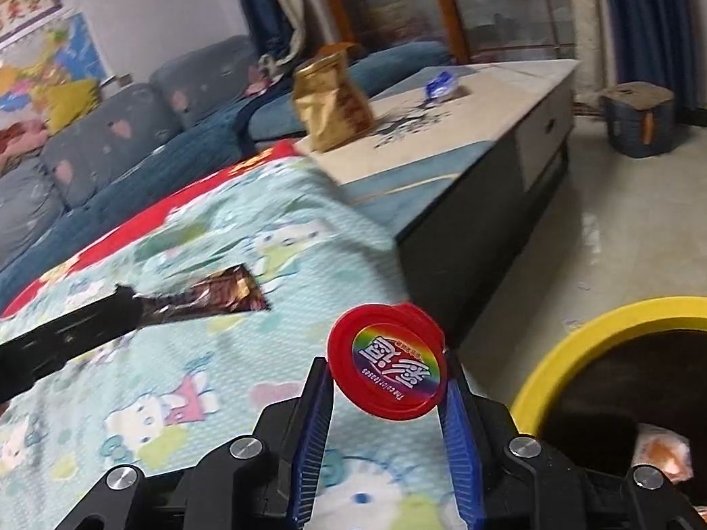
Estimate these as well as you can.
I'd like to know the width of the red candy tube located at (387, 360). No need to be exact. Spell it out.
Thirty-two millimetres.
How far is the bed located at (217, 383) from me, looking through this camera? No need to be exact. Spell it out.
Two hundred seventy-eight millimetres.
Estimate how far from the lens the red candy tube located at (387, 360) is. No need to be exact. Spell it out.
One hundred ten millimetres.
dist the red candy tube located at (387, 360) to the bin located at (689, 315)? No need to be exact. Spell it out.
Two hundred ninety-one millimetres.
